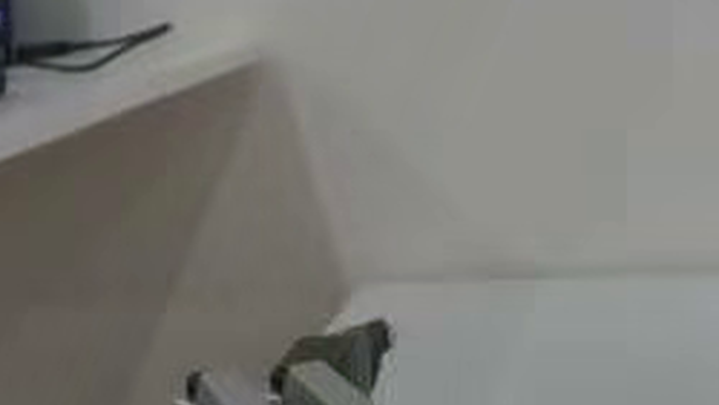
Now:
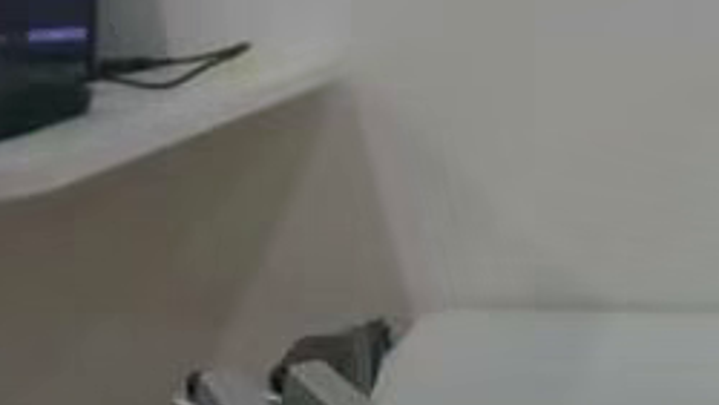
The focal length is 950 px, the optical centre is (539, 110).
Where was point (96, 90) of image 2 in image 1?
[12, 74]
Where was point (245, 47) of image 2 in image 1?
[166, 28]
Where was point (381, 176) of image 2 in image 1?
[311, 153]
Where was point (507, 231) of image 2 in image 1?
[439, 203]
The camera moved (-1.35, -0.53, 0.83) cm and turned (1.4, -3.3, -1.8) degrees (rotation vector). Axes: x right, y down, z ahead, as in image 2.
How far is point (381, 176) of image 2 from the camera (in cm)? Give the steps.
In image 1: (311, 153)
Lens distortion: small
Corrected for the turn = (311, 153) rotated by (-1.4, 3.3, 1.8) degrees = (366, 169)
Shift in x = 366 - 381 = -15 px
Pixels from centre = 366 - 539 = -173 px
Depth = (focal length × move right - pixels from centre × move ahead) / shift = (950 × (-1.35) - (-173) × 0.83) / (-15) = (-1282.5 - (-143.59)) / (-15) = -1138.91 / (-15) = 75.9 cm
